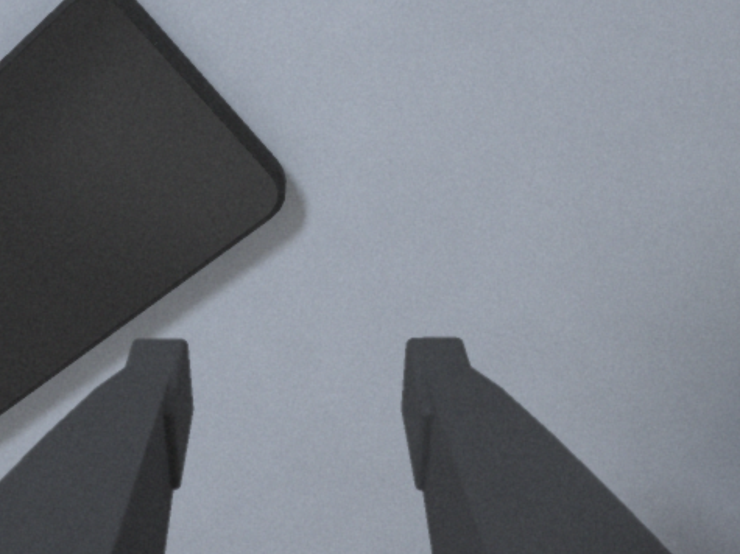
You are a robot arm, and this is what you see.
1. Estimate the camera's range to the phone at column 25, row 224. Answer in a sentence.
Measured from the camera, the phone at column 25, row 224 is 19.1 centimetres away.
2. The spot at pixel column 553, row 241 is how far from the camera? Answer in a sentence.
In this image, the depth of the spot at pixel column 553, row 241 is roughly 21.5 centimetres.
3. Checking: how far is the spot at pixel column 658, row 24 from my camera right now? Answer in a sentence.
Measured from the camera, the spot at pixel column 658, row 24 is 18.8 centimetres away.
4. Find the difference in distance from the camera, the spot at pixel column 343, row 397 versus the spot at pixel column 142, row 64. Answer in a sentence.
Seen from the camera, the spot at pixel column 343, row 397 lies further off than the spot at pixel column 142, row 64 by about 6.4 centimetres.
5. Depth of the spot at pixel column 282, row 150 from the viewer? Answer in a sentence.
The photo places the spot at pixel column 282, row 150 at a depth of 19.6 centimetres.
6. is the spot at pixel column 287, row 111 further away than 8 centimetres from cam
yes
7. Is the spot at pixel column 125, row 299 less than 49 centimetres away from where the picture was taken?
yes
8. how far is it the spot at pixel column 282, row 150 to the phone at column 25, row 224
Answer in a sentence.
The spot at pixel column 282, row 150 and the phone at column 25, row 224 are 6.7 centimetres apart.
